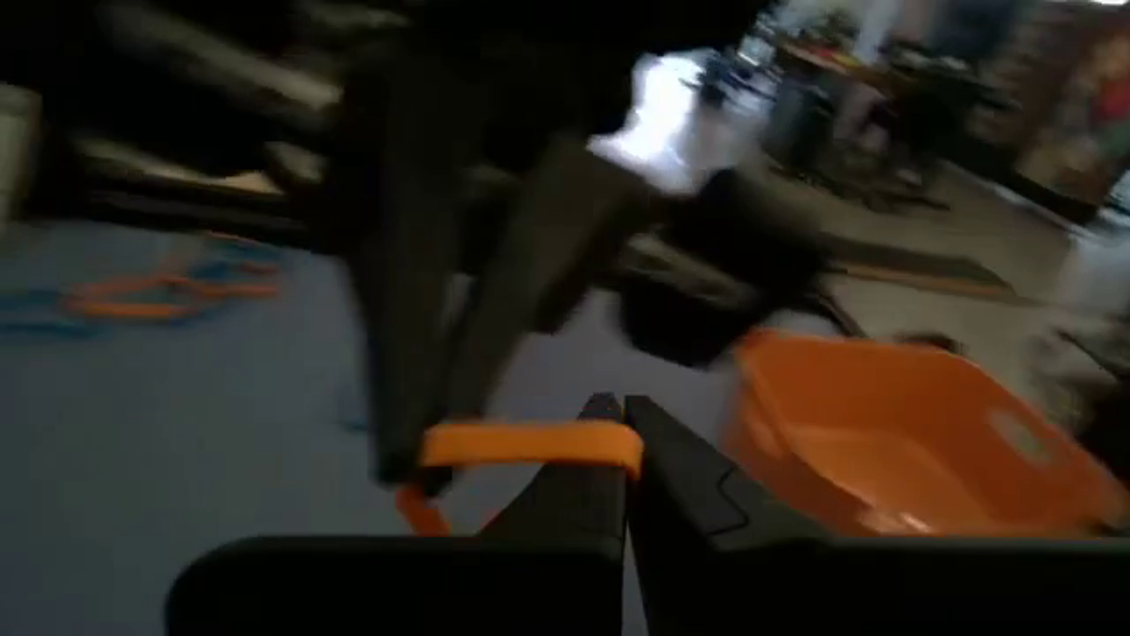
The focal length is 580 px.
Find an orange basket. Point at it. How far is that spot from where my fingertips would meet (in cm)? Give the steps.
Where the fingertips would meet: at (626, 418), depth ≈ 10.9 cm
Orange basket: at (876, 431), depth ≈ 44.9 cm
Forward = object depth - fingertip depth = 44.9 - 10.9 = 34.0 cm
Right of the fingertips ≈ 23.1 cm
Down from the fingertips ≈ 6.9 cm
Straight-line distance = sqrt(forward^2 + right^2 + down^2) = sqrt(34.0^2 + 23.1^2 + 6.9^2) = 41.7 cm
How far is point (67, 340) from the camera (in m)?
0.366
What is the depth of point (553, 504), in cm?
6.4
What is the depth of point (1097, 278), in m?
3.510
